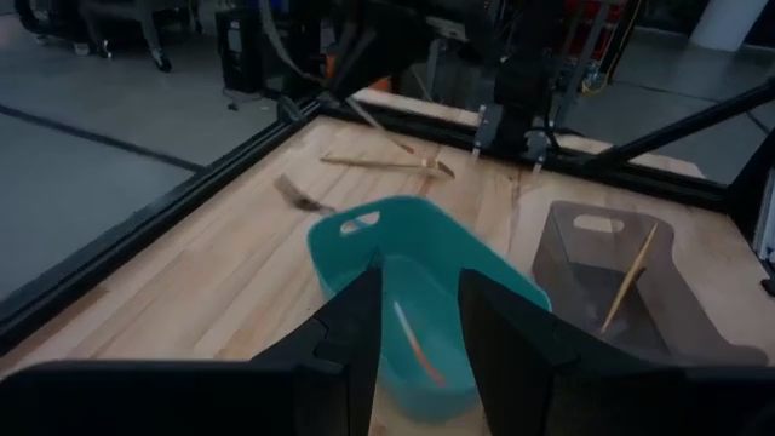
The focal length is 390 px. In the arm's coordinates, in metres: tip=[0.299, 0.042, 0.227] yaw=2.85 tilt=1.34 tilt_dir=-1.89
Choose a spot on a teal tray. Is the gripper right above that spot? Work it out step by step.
Teal tray: pixel (426, 246)
Going straight down, the gripper lands: below the image
Offset right in the image ≈ 0.051 m
Offset up in the image ≈ 0.272 m
Image right, in the arm's axes = (cos(yaw), sin(yaw)) = (cos(2.85), sin(2.85)) = (-0.958, 0.287)
Image up, in the arm's axes = (-sin(yaw), cos(yaw)) = (-0.287, -0.958)
Move = offset right · image right + offset up · image up = 0.051 · (-0.958, 0.287) + 0.272 · (-0.287, -0.958) = (-0.127, -0.246) m
Goal = tip + move = (0.299, 0.042) + (-0.127, -0.246) = (0.172, -0.204) m
Distance to move = √((-0.127)² + (-0.246)²) = 0.277 m
Lined up (within 0.02 m)? 0.277 ≥ 0.02, so no
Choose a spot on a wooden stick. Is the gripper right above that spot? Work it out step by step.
Wooden stick: pixel (627, 280)
Going straight down, the gripper lands: below the image
Offset right in the image ≈ 0.254 m
Offset up in the image ≈ 0.221 m
Image right, in the arm's axes = (cos(yaw), sin(yaw)) = (cos(2.85), sin(2.85)) = (-0.958, 0.287)
Image up, in the arm's axes = (-sin(yaw), cos(yaw)) = (-0.287, -0.958)
Move = offset right · image right + offset up · image up = 0.254 · (-0.958, 0.287) + 0.221 · (-0.287, -0.958) = (-0.307, -0.139) m
Goal = tip + move = (0.299, 0.042) + (-0.307, -0.139) = (-0.008, -0.097) m
Distance to move = √((-0.307)² + (-0.139)²) = 0.337 m
Lined up (within 0.02 m)? 0.337 ≥ 0.02, so no
